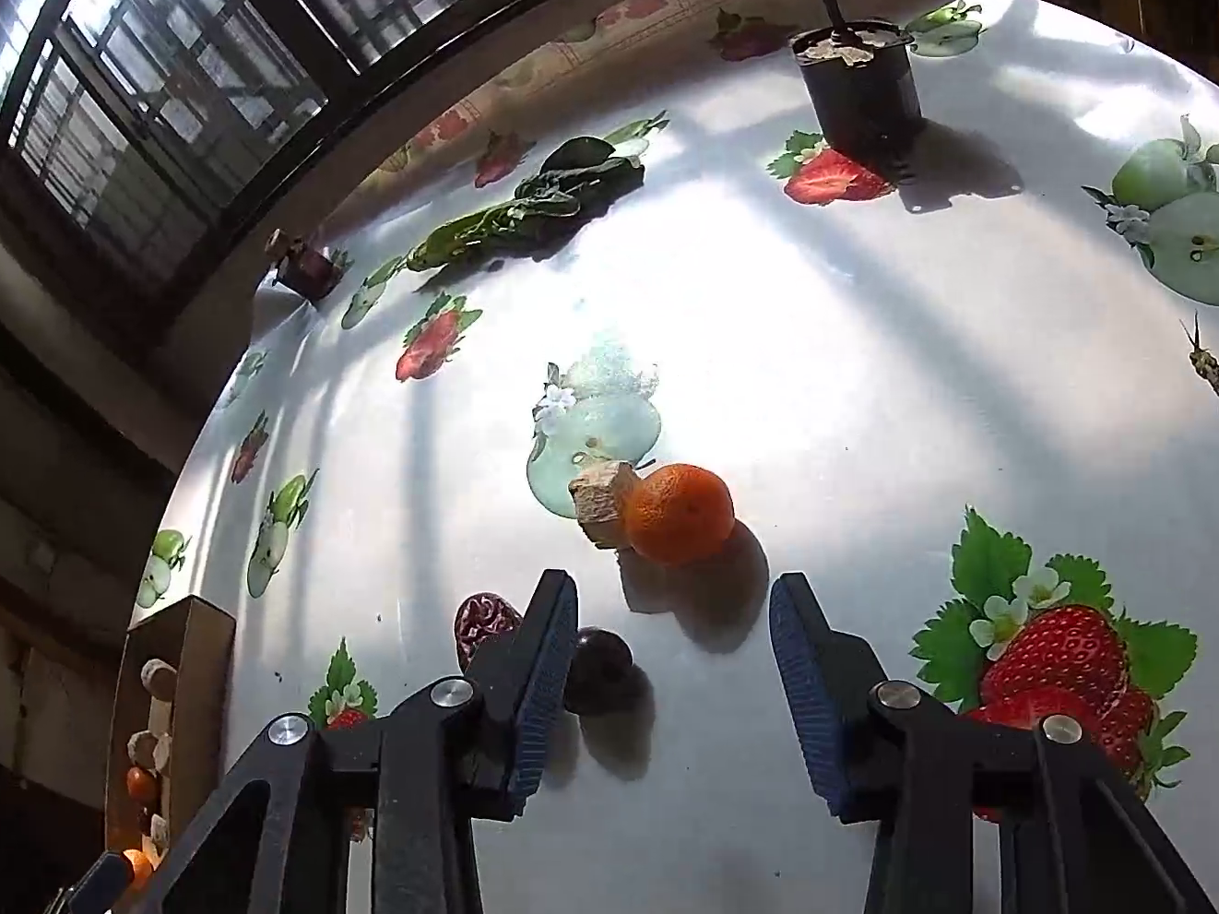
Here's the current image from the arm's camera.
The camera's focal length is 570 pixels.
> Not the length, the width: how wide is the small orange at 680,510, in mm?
32 mm
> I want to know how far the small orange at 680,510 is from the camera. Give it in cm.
15.6 cm
